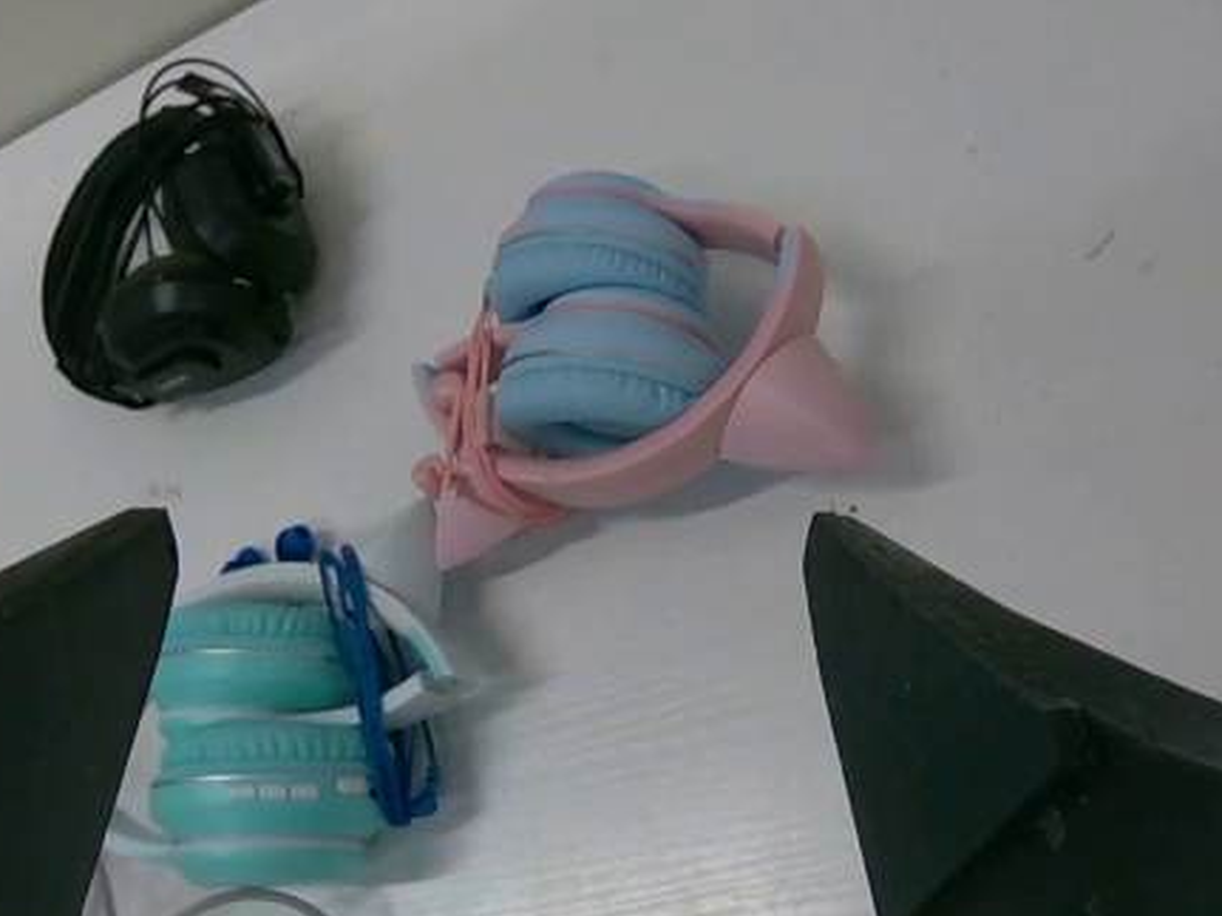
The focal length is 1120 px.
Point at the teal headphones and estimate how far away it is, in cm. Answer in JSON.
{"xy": [304, 679], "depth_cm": 40.2}
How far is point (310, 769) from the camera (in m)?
0.382
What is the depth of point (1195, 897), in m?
0.063
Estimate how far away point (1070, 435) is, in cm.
37.5
